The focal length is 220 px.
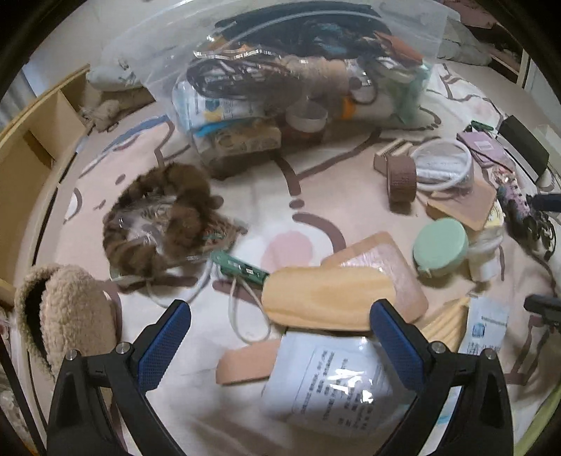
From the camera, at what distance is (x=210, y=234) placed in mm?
184

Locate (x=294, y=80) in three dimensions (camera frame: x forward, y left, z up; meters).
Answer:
(0.162, -0.015, 0.150)

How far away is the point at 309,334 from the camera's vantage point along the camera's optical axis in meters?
0.129

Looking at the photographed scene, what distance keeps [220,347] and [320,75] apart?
257 mm

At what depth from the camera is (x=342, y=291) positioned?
12.1 centimetres

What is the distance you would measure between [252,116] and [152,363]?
21.5cm

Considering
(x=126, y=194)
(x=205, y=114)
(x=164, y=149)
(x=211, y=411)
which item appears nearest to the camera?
(x=211, y=411)

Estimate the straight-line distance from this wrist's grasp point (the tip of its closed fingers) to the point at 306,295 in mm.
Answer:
18

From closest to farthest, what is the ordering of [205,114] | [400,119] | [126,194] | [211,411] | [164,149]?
[211,411], [205,114], [126,194], [400,119], [164,149]

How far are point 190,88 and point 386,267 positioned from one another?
0.228 metres

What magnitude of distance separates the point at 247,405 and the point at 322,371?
68 millimetres

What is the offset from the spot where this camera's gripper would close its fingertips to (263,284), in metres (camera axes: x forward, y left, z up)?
(0.026, 0.011, 0.002)

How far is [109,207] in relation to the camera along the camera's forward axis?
10.06 inches

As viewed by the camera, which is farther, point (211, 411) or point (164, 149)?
point (164, 149)

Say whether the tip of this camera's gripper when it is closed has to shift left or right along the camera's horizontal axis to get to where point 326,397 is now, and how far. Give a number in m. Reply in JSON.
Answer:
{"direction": "right", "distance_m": 0.027}

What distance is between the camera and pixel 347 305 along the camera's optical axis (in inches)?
4.61

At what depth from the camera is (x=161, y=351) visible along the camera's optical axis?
0.072m

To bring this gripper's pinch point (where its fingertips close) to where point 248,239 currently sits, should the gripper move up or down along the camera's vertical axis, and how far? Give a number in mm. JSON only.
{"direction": "up", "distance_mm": 35}

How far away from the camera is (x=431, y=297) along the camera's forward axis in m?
0.133

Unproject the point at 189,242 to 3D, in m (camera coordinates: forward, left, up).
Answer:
(0.163, 0.072, -0.002)

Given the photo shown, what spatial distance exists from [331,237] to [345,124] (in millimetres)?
171

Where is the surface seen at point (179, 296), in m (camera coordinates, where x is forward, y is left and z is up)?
(0.176, 0.090, -0.051)

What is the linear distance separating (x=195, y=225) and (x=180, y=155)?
182 mm

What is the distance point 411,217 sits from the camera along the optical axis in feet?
0.559

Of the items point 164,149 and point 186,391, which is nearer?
point 186,391

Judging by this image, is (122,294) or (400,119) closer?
(122,294)

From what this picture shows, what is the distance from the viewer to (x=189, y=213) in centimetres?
16.5
